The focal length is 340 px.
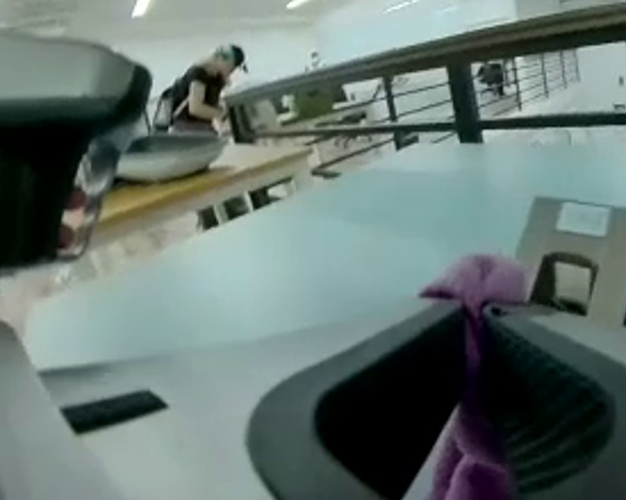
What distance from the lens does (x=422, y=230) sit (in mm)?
411

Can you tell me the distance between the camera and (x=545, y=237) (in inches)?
5.91

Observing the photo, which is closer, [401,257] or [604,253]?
[604,253]

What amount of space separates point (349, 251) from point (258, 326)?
13.8 cm

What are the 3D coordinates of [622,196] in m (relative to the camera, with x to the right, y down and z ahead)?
(0.353, -0.038, 0.294)

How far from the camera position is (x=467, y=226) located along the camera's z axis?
15.05 inches

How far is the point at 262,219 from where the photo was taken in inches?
24.39

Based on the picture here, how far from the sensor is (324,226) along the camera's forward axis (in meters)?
0.518

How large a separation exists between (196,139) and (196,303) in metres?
0.932

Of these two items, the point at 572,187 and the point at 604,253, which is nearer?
the point at 604,253

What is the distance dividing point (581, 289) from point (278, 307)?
28.3 cm

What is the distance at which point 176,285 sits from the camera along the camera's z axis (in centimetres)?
48.4

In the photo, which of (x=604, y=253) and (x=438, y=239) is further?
(x=438, y=239)

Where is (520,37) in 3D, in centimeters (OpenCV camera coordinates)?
(40.8, -43.7, 53.1)

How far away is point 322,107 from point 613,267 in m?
2.731

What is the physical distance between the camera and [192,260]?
1.783 feet

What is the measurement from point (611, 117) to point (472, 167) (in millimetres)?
345

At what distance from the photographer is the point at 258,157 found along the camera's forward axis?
1.267 meters

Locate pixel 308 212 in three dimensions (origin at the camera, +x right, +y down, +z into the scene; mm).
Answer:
(-8, -60, 590)

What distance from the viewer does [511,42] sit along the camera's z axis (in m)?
0.555

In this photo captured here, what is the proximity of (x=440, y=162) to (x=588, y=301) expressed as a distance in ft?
1.860
